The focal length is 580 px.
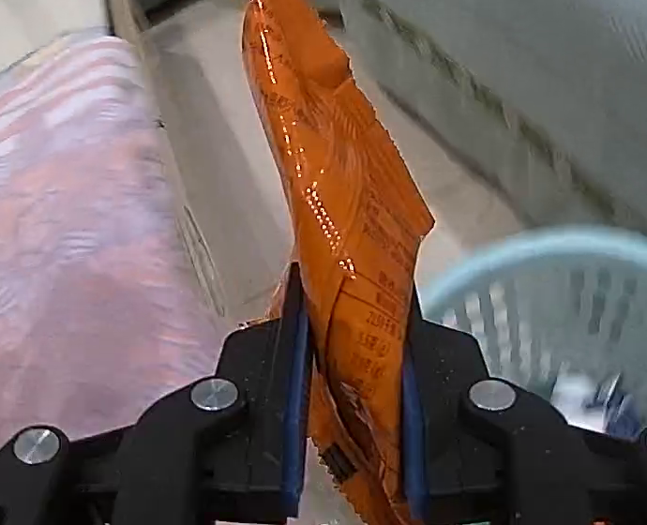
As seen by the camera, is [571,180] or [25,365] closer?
[25,365]

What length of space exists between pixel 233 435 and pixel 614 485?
5.2 cm

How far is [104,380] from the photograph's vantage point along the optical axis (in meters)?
0.24

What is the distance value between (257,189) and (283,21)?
29.59 inches

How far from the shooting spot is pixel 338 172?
10.2cm

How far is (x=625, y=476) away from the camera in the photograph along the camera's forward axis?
67 millimetres

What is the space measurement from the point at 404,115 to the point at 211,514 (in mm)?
817

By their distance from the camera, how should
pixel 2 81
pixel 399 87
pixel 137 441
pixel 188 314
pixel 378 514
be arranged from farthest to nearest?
pixel 399 87
pixel 2 81
pixel 188 314
pixel 378 514
pixel 137 441

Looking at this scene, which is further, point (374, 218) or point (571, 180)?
point (571, 180)

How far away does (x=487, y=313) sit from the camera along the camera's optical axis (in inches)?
16.38

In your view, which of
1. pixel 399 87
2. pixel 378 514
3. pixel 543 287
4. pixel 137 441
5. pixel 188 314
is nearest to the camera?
pixel 137 441

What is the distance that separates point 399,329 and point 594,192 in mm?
419

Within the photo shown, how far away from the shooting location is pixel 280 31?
4.22 inches

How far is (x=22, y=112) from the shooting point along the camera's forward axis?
0.40 meters

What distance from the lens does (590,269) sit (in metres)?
0.38

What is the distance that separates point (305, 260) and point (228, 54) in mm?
1088

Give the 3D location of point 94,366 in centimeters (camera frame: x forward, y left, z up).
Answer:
(25.0, 10.4, -5.1)

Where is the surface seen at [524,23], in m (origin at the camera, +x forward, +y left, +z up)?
(0.400, -0.156, 0.180)

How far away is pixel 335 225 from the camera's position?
0.10 metres

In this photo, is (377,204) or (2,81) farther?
(2,81)

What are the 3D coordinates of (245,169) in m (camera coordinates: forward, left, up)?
(0.883, 0.122, 0.142)

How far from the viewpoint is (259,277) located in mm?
764

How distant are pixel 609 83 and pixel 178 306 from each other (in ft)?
1.01
